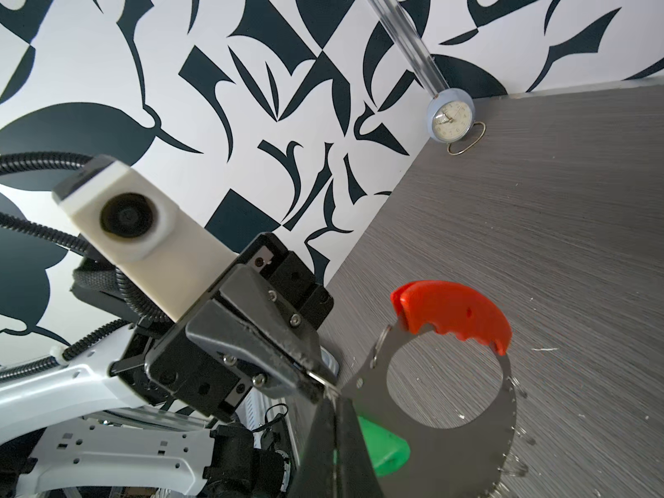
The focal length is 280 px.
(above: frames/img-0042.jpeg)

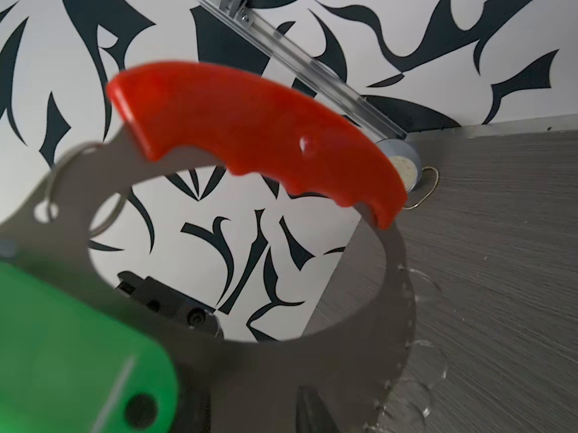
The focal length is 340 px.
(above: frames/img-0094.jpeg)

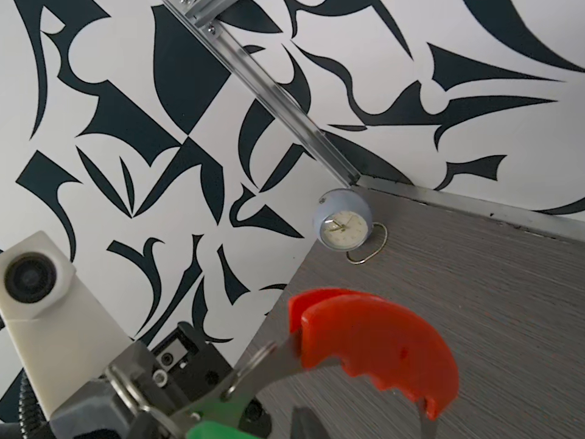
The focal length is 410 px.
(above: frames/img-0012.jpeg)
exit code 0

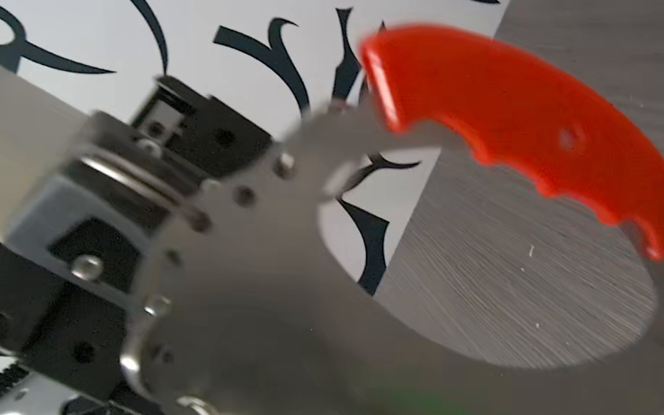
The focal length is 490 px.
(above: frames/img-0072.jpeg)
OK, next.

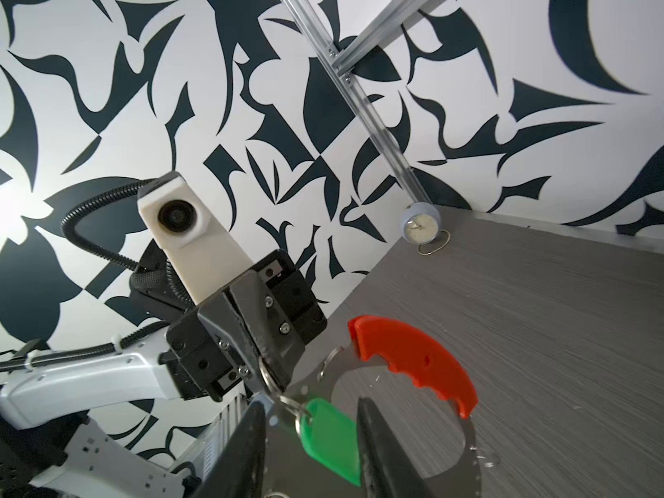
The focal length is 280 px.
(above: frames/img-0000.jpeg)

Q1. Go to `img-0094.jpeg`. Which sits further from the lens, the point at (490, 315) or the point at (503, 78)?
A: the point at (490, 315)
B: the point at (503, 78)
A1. B: the point at (503, 78)

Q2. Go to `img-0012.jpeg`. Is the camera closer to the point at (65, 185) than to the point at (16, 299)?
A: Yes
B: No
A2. B: No

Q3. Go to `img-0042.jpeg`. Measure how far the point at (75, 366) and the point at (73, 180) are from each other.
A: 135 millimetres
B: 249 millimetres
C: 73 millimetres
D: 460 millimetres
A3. B: 249 millimetres

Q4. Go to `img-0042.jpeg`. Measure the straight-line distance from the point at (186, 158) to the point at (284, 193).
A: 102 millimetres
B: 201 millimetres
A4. B: 201 millimetres

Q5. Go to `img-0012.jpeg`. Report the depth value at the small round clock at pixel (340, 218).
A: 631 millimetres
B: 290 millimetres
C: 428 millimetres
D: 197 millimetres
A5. A: 631 millimetres

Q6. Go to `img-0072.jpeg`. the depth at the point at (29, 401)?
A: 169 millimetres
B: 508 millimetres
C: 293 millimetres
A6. C: 293 millimetres

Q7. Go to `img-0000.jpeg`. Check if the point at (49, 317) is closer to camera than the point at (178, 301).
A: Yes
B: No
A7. B: No

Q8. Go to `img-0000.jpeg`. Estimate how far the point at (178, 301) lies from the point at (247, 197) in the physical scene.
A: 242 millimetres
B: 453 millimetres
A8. B: 453 millimetres

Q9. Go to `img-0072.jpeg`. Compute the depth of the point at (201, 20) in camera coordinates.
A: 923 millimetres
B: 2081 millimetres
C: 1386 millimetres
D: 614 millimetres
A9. D: 614 millimetres

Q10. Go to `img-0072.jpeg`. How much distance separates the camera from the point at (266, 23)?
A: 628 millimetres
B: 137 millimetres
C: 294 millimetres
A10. A: 628 millimetres

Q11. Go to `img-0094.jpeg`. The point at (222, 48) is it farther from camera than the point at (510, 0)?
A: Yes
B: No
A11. A: Yes

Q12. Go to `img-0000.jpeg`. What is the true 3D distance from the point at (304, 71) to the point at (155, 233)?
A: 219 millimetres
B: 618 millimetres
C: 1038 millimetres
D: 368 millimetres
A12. B: 618 millimetres

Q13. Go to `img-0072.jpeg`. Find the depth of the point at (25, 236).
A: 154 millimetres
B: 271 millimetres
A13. A: 154 millimetres

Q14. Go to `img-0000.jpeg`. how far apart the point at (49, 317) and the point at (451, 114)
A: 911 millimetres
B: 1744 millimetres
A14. A: 911 millimetres

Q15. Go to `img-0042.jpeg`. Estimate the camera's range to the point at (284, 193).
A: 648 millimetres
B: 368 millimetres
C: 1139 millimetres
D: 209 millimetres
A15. A: 648 millimetres

